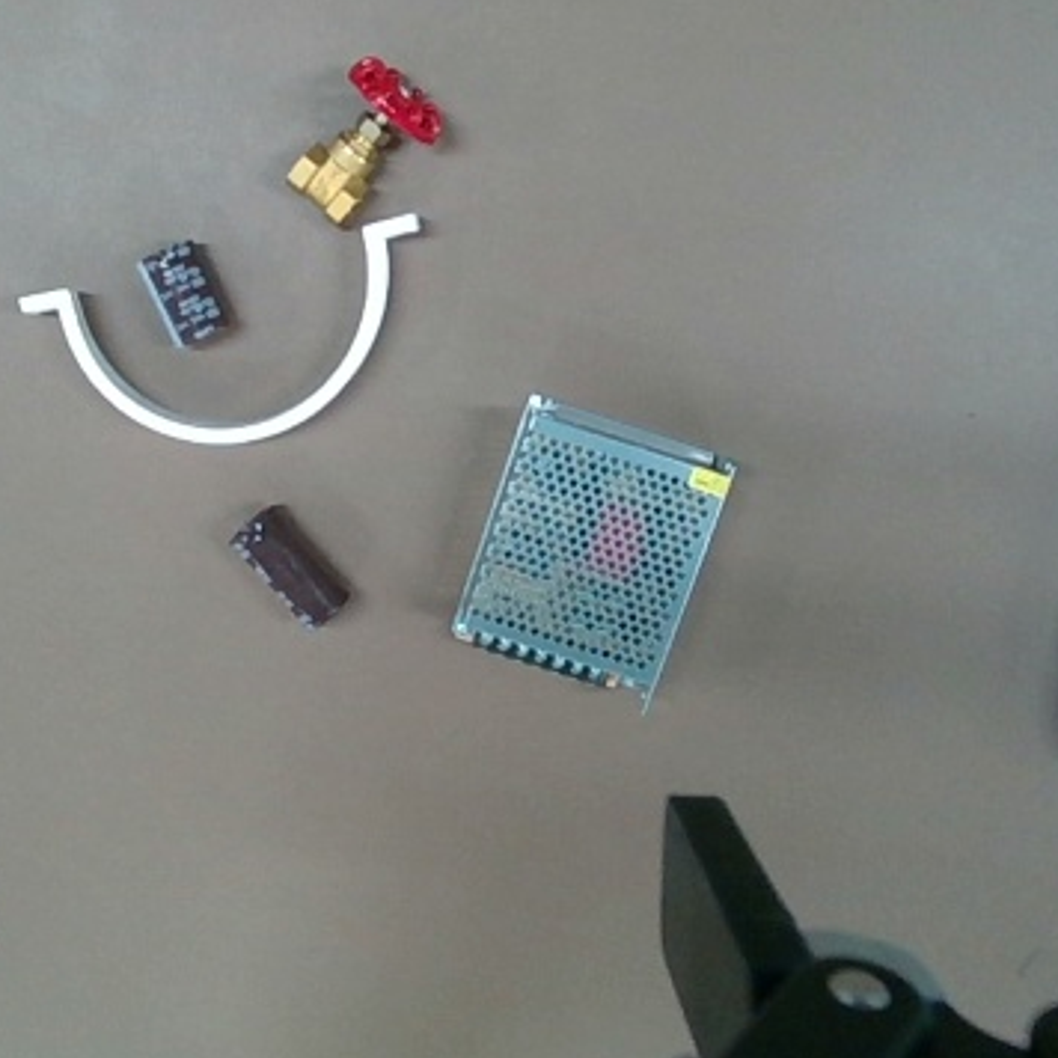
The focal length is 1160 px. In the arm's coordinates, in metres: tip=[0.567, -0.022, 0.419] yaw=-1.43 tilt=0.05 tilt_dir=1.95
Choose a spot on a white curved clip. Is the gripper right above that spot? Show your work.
White curved clip: pixel (375, 233)
Where the gripper would land: (413, 462)
Offset right in the picture: about -0.014 m
Offset up in the picture: about 0.114 m
Picture right, in the arm's axes = (cos(yaw), sin(yaw)) = (cos(-1.43), sin(-1.43)) = (0.140, -0.990)
Picture up, in the arm's axes = (-sin(yaw), cos(yaw)) = (0.990, 0.140)
Move = offset right * picture right + offset up * picture up = -0.014 * (0.140, -0.990) + 0.114 * (0.990, 0.140) = (0.111, 0.030) m
Goal = tip + move = (0.567, -0.022) + (0.111, 0.030) = (0.678, 0.008) m
Distance to move = sqrt(0.111^2 + 0.030^2) = 0.115 m
Lined up (within 0.02 m)? 0.115 >= 0.02, so no
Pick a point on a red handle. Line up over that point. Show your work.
Red handle: pixel (381, 84)
Where the gripper would land: (413, 462)
Offset right in the picture: about -0.009 m
Offset up in the picture: about 0.180 m
Picture right, in the arm's axes = (cos(yaw), sin(yaw)) = (cos(-1.43), sin(-1.43)) = (0.140, -0.990)
Picture up, in the arm's axes = (-sin(yaw), cos(yaw)) = (0.990, 0.140)
Move = offset right * picture right + offset up * picture up = -0.009 * (0.140, -0.990) + 0.180 * (0.990, 0.140) = (0.177, 0.034) m
Goal = tip + move = (0.567, -0.022) + (0.177, 0.034) = (0.744, 0.012) m
Distance to move = sqrt(0.177^2 + 0.034^2) = 0.180 m
Lined up already (within 0.02 m)? 0.180 >= 0.02, so no
